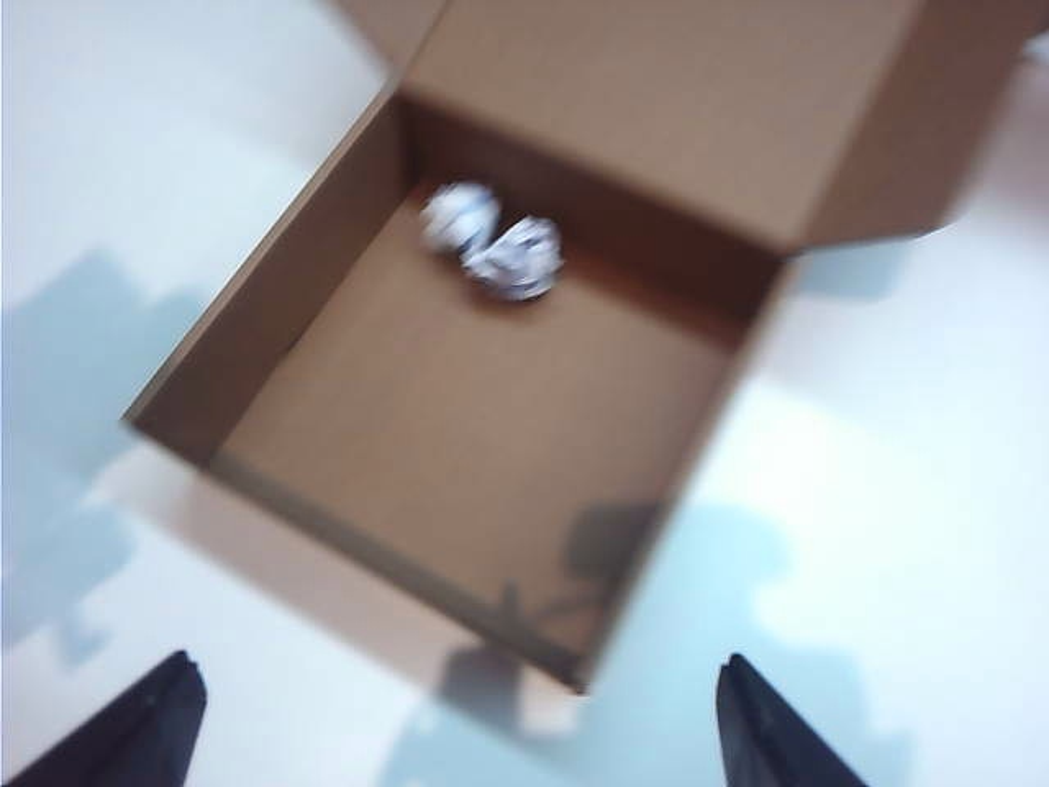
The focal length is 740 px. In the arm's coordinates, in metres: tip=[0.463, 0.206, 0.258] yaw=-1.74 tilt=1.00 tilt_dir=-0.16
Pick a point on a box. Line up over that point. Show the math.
Box: pixel (492, 412)
Where the gripper would land: (525, 728)
Gap right in the image: about -0.019 m
Gap up in the image: about 0.133 m
Image right, in the arm's axes = (cos(yaw), sin(yaw)) = (cos(-1.74), sin(-1.74)) = (-0.168, -0.986)
Image up, in the arm's axes = (-sin(yaw), cos(yaw)) = (0.986, -0.168)
Move = gap right * image right + gap up * image up = -0.019 * (-0.168, -0.986) + 0.133 * (0.986, -0.168) = (0.134, -0.004) m
New position = tip + move = (0.463, 0.206) + (0.134, -0.004) = (0.597, 0.202) m
Distance to move = sqrt(0.134^2 + (-0.004)^2) = 0.134 m
Lined up before the move (within 0.02 m)? 0.134 >= 0.02, so no
